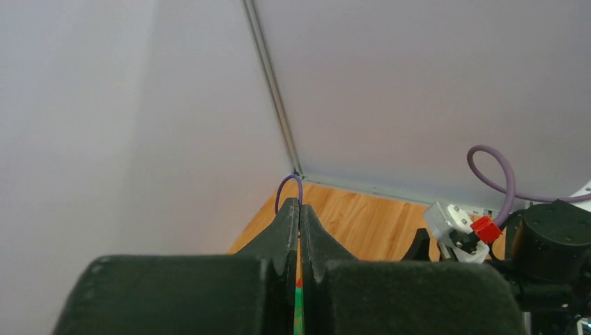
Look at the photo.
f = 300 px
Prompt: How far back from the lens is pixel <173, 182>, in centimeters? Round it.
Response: roughly 72 centimeters

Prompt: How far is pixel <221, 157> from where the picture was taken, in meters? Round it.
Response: roughly 0.84 meters

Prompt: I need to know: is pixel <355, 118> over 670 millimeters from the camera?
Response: yep

